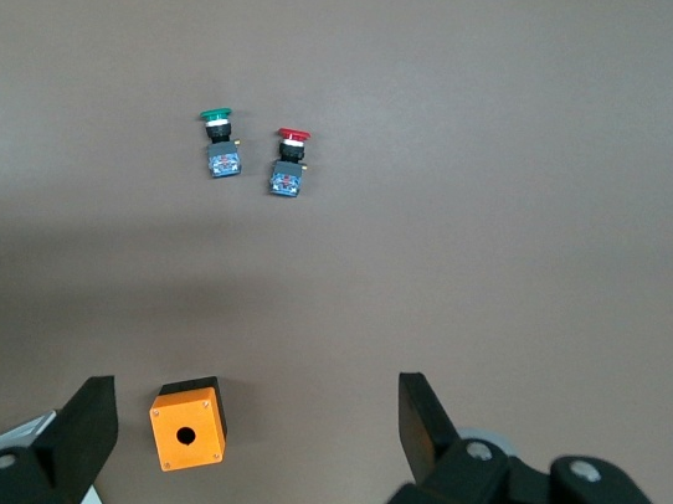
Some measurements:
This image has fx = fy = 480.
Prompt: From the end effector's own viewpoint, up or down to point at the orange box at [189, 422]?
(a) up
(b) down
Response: (b) down

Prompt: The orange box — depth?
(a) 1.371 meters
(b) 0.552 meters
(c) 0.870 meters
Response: (b) 0.552 meters

